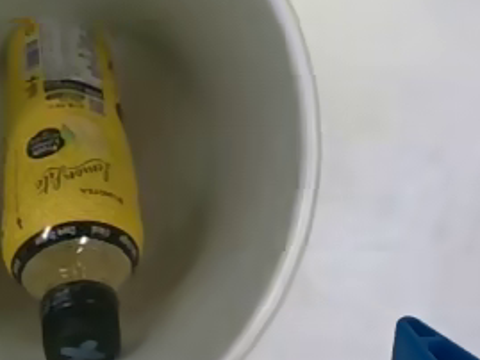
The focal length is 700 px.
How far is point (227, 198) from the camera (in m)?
0.35
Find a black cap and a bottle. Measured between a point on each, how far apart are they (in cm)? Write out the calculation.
Black cap: at (81, 325), depth ≈ 26.8 cm
Bottle: at (72, 221), depth ≈ 28.5 cm
Gap in the image plane ≈ 3.8 cm
Depth gap = 28.5 - 26.8 = 1.7 cm
Straight-line distance = sqrt(gap in the image plane^2 + depth gap^2) = sqrt(3.8^2 + 1.7^2) = 4.2 cm
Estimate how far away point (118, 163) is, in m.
0.32
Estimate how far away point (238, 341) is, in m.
0.21
